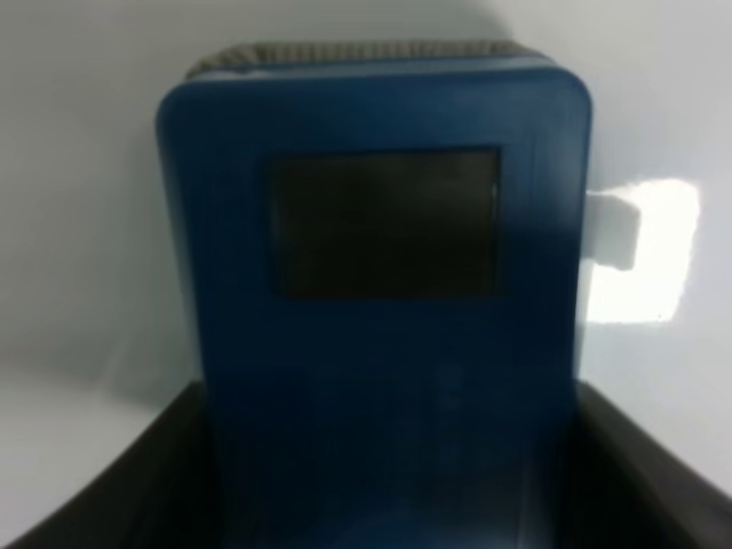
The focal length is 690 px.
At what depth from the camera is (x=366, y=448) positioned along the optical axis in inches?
3.98

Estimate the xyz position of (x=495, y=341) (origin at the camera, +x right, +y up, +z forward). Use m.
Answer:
(0.017, -0.009, 0.096)

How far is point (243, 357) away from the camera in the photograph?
0.316 feet

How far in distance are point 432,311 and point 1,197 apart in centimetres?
7.2

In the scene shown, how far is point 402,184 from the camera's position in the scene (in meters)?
0.088

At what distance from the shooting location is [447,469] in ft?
0.335

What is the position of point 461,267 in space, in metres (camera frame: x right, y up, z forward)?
(0.012, 0.001, 0.092)

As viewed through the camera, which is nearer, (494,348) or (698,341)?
(494,348)

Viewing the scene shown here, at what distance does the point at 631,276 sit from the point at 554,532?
1.81 inches

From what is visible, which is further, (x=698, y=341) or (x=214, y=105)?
(x=698, y=341)

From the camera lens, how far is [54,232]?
114 mm

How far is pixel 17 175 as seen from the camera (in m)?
0.111

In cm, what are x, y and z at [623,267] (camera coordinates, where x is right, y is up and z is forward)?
(4.5, 0.1, 12.3)

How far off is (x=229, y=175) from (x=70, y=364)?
0.056m

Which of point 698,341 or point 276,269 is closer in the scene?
point 276,269

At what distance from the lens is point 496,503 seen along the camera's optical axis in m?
0.104

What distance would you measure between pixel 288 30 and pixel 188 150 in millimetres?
34

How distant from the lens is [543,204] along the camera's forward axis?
90mm

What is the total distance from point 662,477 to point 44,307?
0.098 m

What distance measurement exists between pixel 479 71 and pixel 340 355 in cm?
4.1

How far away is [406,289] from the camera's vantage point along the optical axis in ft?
0.305
